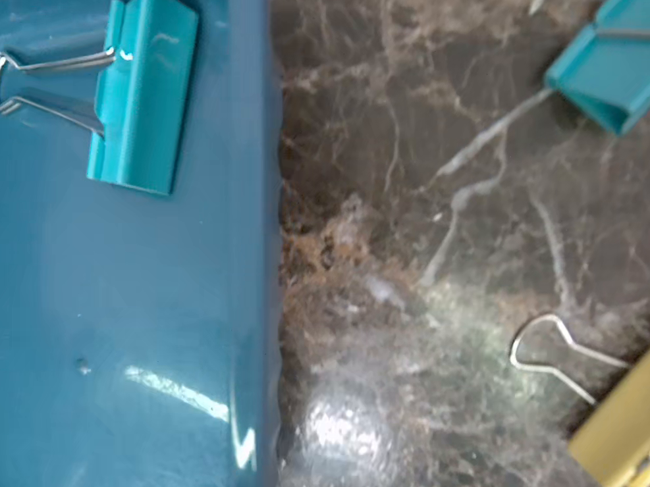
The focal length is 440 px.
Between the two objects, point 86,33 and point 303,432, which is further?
point 303,432

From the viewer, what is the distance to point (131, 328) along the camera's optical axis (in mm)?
135

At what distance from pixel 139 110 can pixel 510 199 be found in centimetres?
11.8

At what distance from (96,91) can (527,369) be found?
0.538 feet

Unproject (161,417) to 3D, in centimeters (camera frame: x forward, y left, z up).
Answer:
(13.4, 5.4, -5.4)

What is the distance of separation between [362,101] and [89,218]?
97 mm

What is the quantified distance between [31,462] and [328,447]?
0.114 m

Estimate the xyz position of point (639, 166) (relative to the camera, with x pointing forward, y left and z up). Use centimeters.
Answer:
(15.7, -9.0, 2.0)

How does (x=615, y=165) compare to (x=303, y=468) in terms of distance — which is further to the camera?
(x=303, y=468)

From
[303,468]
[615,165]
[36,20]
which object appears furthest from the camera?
[303,468]

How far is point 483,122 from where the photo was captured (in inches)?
6.16

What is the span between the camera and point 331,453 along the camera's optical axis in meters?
0.177

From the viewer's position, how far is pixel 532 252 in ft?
0.531

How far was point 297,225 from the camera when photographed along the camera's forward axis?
16.3 cm

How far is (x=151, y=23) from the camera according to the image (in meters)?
0.122

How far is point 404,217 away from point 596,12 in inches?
2.73

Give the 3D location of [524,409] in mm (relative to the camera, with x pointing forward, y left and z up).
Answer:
(170, -69, -57)

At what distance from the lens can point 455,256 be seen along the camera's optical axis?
16.3 centimetres

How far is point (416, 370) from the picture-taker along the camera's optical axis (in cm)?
17.0

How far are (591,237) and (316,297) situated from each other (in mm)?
88

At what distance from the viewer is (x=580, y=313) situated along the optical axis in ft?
0.539

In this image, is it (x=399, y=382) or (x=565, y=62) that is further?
(x=399, y=382)

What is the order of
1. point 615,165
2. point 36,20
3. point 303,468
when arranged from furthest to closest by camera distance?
point 303,468 → point 615,165 → point 36,20
